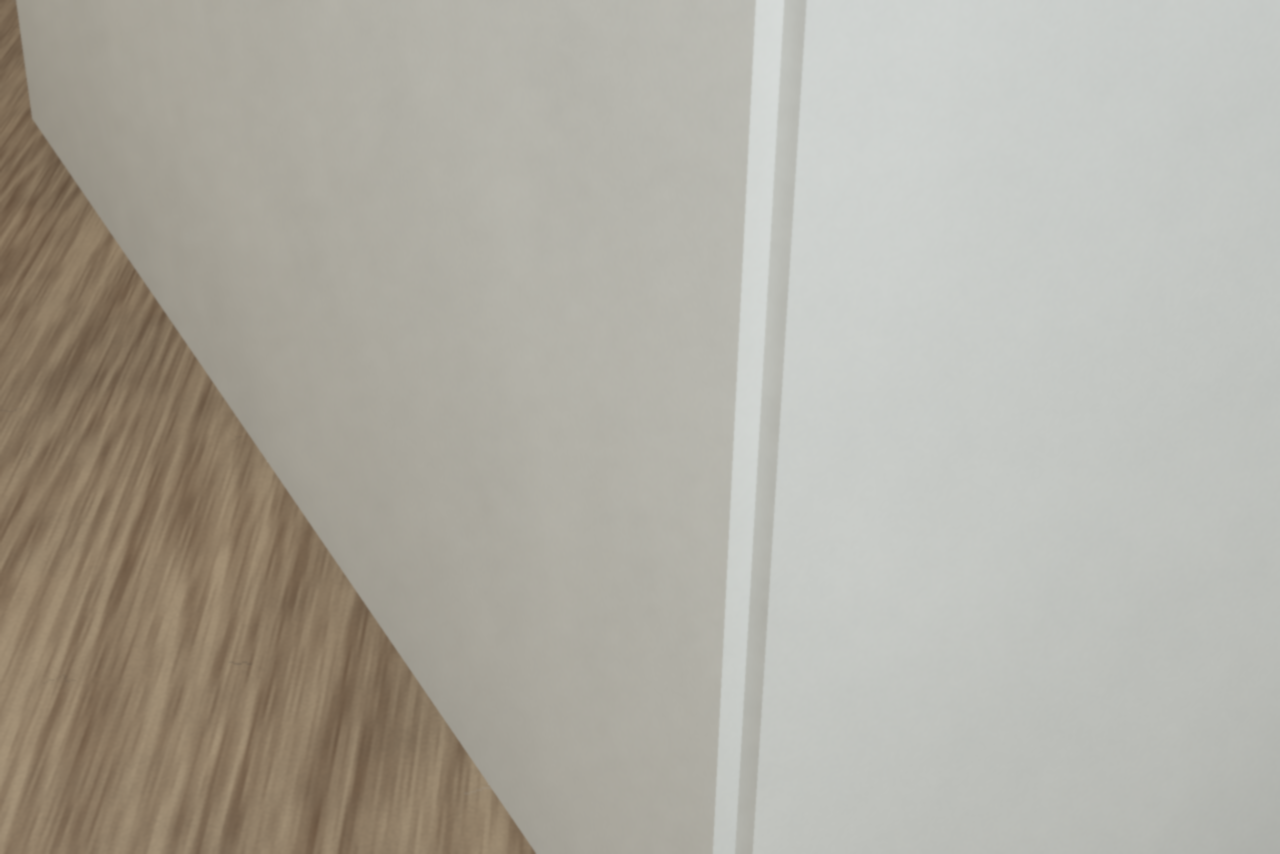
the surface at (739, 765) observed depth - 26.9 cm
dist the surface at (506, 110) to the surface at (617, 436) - 4.9 cm
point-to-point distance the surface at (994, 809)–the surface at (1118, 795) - 2.4 cm
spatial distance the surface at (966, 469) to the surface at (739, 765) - 5.0 cm
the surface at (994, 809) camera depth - 29.1 cm
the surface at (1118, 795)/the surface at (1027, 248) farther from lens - The surface at (1118, 795)
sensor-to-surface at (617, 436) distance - 27.3 cm
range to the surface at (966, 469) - 25.6 cm
